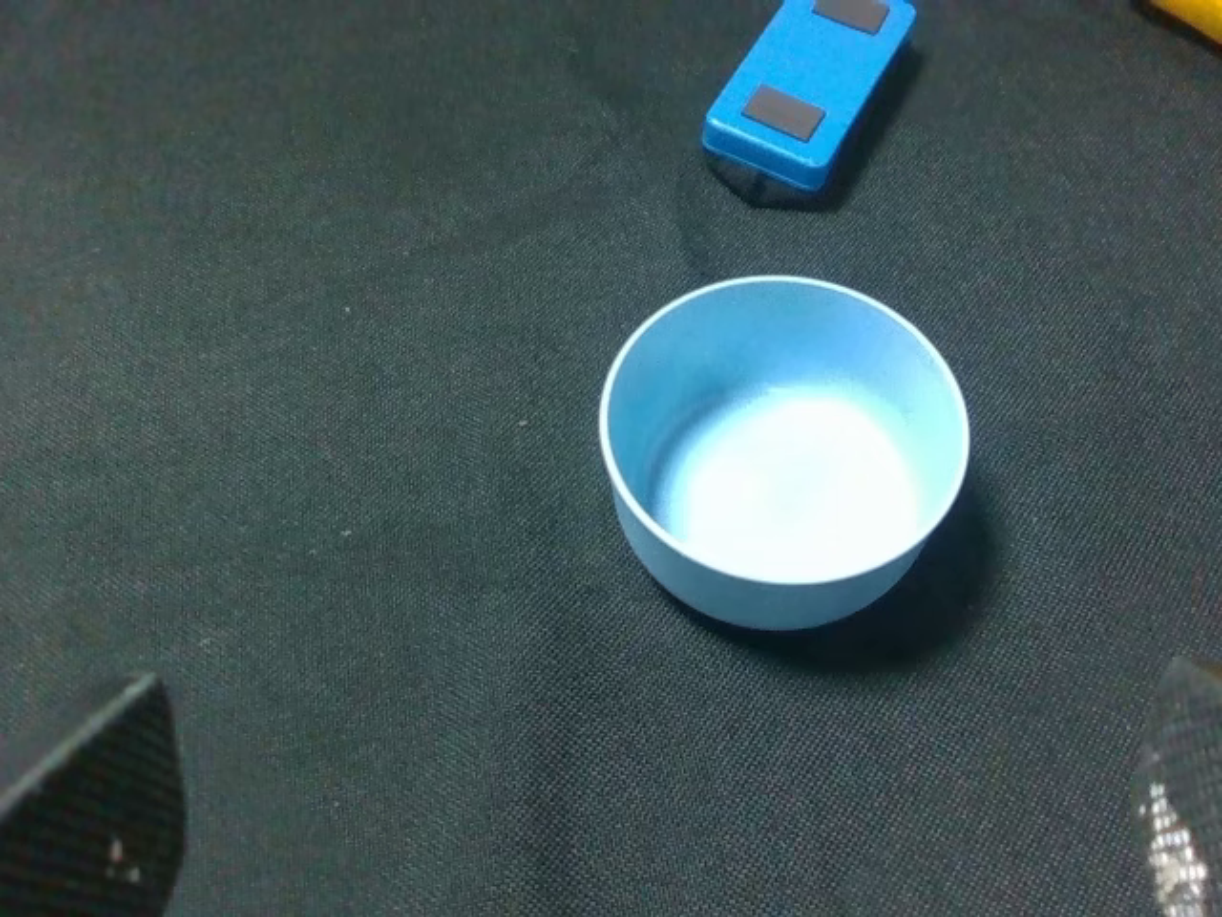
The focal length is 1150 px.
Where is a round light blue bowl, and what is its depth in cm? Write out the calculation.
Pixel: (783, 421)
Edges: (672, 591), (874, 301)
Span in pixels = √((874 − 672)² + (591 − 301)²) = 353 px
Real span ≈ 11.5 cm
Depth = focal length × real span / span in pixels = 1150 × 11.5 / 353 = 37.5 cm
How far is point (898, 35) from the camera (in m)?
0.478
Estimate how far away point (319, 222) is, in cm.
46.3
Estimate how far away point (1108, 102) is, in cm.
49.5
